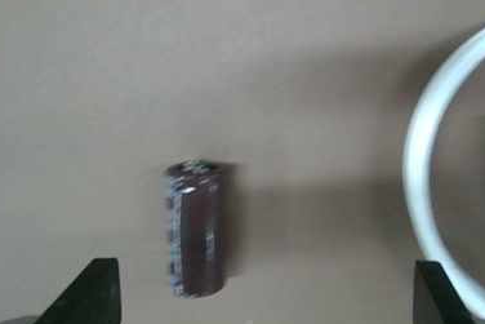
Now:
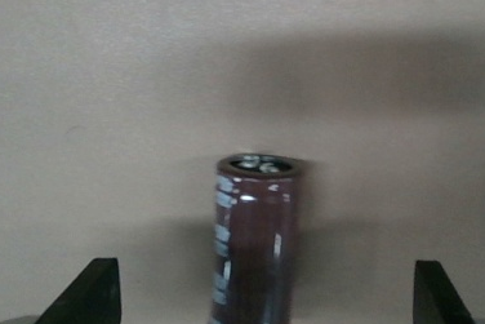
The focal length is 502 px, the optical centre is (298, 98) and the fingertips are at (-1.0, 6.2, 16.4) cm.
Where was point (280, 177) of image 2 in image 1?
[210, 174]
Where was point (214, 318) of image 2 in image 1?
[169, 273]
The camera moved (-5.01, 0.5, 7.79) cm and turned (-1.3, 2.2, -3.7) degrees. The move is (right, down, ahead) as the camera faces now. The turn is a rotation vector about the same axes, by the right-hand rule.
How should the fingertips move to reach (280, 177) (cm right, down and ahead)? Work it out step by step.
Match in image 1: (210, 174)
Lens distortion: small
Without the rotation = (210, 174) rotated by (1.3, -2.2, 3.7) degrees = (186, 156)
Shift in x = 186 - 280 = -94 px
Pixels from centre = 186 - 298 = -112 px
Depth = (focal length * move right - pixels from centre * move ahead) / shift = (502 * (-5.01) - (-112) * 7.79) / (-94) = (-2515.02 - (-872.48)) / (-94) = -1642.54 / (-94) = 17.5 cm
Right of the camera = (x - centre x) * depth / focal length = (280 - 298) * 17.5 / 502 = -0.6 cm
Down from the camera = (y - centre y) * depth / focal length = (177 - 98) * 17.5 / 502 = 2.8 cm
From the fingertips = (right, down, depth) - fingertips = (-0.6, 2.8, 17.5) - (-1.0, 6.2, 16.4) = (0.4, -3.4, 1.1) cm
Between the fingers? no
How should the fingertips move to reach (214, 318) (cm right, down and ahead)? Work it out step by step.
Match in image 1: (169, 273)
Lens distortion: small
Without the rotation = (169, 273) rotated by (1.3, -2.2, 3.7) degrees = (139, 253)
Shift in x = 139 - 214 = -75 px
Pixels from centre = 139 - 298 = -159 px
Depth = (focal length * move right - pixels from centre * move ahead) / shift = (502 * (-5.01) - (-159) * 7.79) / (-75) = (-2515.02 - (-1238.61)) / (-75) = -1276.41 / (-75) = 17.0 cm
Right of the camera = (x - centre x) * depth / focal length = (214 - 298) * 17.0 / 502 = -2.8 cm
Down from the camera = (y - centre y) * depth / focal length = (318 - 98) * 17.0 / 502 = 7.5 cm
From the fingertips = (right, down, depth) - fingertips = (-2.8, 7.5, 17.0) - (-1.0, 6.2, 16.4) = (-1.8, 1.3, 0.6) cm
Between the fingers? maybe
